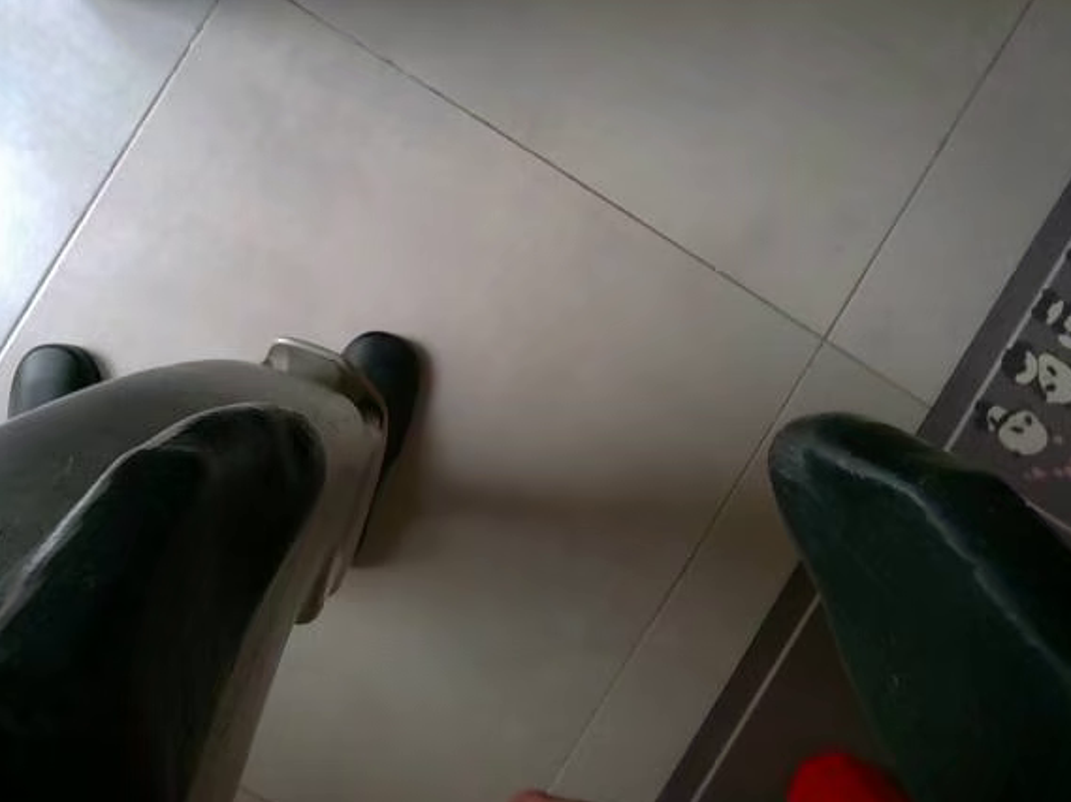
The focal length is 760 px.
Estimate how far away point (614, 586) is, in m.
0.652
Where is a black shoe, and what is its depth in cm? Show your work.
Location: (49, 371)
Opposite edges: (11, 387), (89, 355)
Size in pixels = √((89 - 11)² + (387 - 355)²) = 84 px
Real size ≈ 6.7 cm
Distance from the camera = focal length · real size / size in pixels = 760 · 6.7 / 84 = 60.6 cm
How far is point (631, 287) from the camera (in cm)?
63.8
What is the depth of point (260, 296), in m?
0.626
